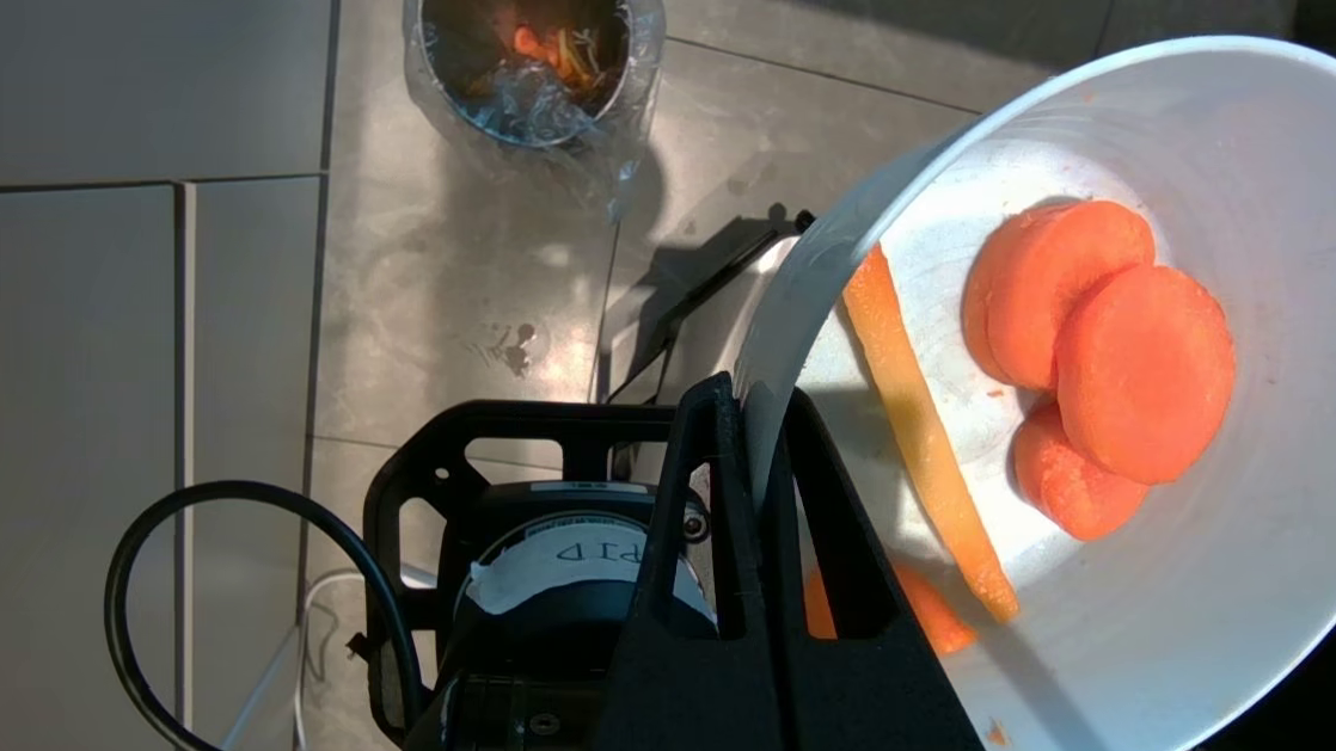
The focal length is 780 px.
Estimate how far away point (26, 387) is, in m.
0.428
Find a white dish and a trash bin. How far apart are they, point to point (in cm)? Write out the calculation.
White dish: pixel (1287, 500), depth ≈ 18.9 cm
Trash bin: pixel (534, 73), depth ≈ 70.2 cm
Offset across the image ≈ 44.4 cm
Depth offset = 70.2 − 18.9 = 51.3 cm
Distance = √(offset across the image² + depth offset²) = √(44.4² + 51.3²) = 67.8 cm
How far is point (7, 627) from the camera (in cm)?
44.4
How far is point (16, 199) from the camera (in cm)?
39.6
